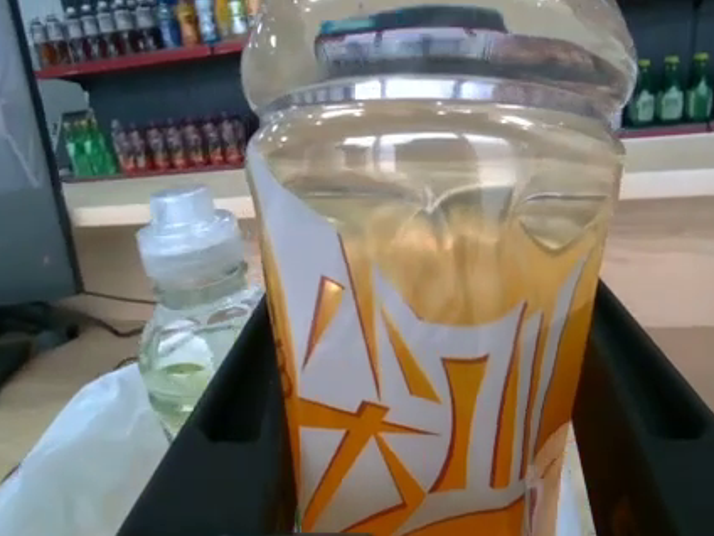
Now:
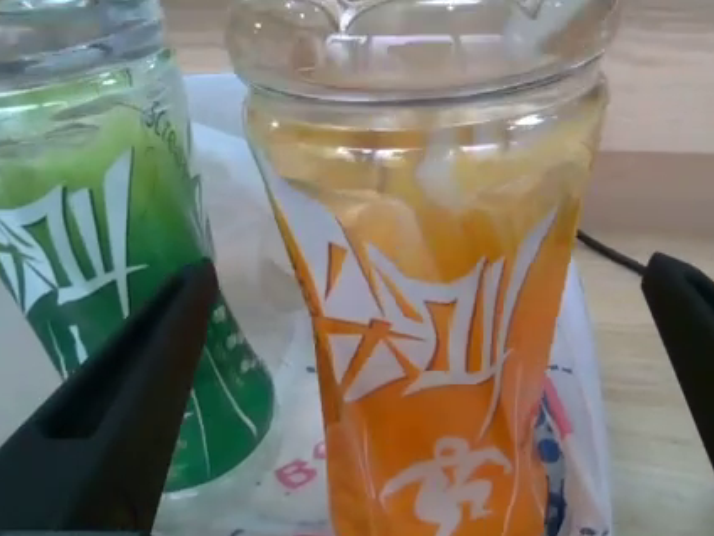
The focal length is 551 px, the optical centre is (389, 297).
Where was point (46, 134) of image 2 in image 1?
hidden
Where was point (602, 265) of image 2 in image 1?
hidden
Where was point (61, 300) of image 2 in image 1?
hidden
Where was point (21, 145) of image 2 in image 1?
hidden
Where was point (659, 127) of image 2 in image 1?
[638, 307]
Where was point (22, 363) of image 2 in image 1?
hidden
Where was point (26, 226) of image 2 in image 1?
hidden
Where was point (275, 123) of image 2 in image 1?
moved
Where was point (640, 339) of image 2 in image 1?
hidden
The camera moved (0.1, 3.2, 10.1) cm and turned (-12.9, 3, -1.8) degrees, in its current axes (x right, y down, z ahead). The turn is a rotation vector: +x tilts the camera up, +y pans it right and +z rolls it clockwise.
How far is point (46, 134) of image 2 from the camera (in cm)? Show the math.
Match in image 1: hidden, so can't triangulate
Depth ≈ 11.8 cm
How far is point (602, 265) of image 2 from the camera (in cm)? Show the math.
Match in image 1: hidden, so can't triangulate
Depth ≈ 32.0 cm
